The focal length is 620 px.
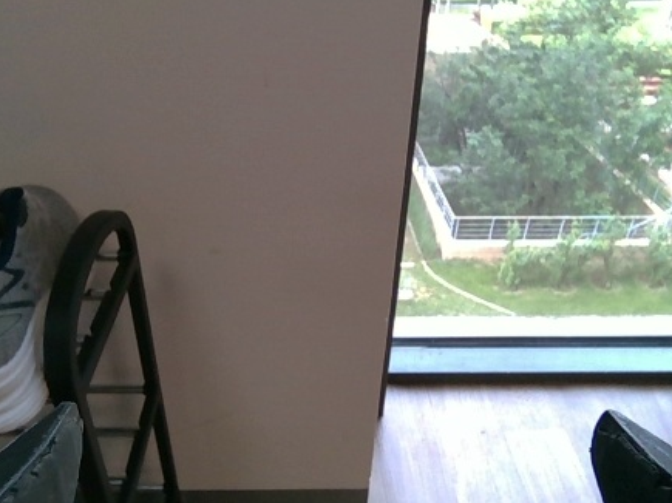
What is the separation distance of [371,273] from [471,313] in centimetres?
62.9

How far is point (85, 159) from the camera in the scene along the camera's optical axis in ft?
1.62

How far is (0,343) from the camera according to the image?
0.34 meters

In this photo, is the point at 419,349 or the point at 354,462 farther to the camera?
the point at 419,349

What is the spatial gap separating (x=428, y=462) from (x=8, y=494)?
0.99 m

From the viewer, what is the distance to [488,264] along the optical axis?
3.666ft

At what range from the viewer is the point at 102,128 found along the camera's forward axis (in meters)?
0.49

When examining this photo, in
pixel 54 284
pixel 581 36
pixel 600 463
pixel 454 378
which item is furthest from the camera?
pixel 454 378

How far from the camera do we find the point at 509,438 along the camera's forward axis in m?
1.05

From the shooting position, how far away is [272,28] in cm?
47.1

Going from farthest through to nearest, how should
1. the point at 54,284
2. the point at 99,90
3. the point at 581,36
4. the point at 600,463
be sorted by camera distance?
1. the point at 581,36
2. the point at 99,90
3. the point at 54,284
4. the point at 600,463

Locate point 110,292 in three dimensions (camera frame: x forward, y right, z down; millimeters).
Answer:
(456, -172, 31)

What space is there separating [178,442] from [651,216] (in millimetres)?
880

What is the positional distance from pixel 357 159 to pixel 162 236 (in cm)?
18.5

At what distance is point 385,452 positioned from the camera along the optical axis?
100.1 centimetres

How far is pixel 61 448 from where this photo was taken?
0.09m

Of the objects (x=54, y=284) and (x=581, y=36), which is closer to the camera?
(x=54, y=284)

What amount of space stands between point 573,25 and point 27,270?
0.81 metres

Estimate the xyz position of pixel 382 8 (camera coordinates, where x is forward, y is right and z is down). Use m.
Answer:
(0.472, 0.034, -0.181)

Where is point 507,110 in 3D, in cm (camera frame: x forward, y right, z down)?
(94.9, 25.3, -20.9)

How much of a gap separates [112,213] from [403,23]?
0.862 feet

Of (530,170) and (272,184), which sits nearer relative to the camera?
(272,184)

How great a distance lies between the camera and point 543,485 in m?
0.97
